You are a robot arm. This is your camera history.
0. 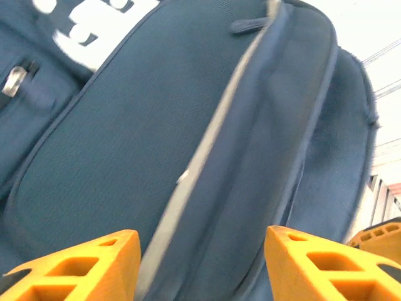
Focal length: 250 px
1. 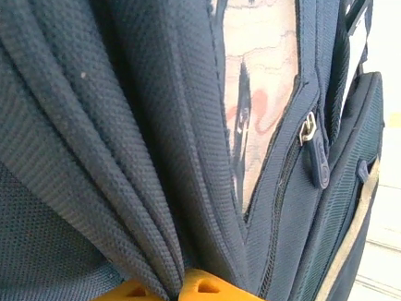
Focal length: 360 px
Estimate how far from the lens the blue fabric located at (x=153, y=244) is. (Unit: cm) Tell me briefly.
I'd say 7.1 centimetres.
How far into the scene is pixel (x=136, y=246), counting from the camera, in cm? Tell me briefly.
It's roughly 7.1 centimetres from the lens.
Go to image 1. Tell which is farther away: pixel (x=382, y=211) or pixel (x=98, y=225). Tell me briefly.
Pixel (x=382, y=211) is more distant.
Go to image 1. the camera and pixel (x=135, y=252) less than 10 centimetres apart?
yes
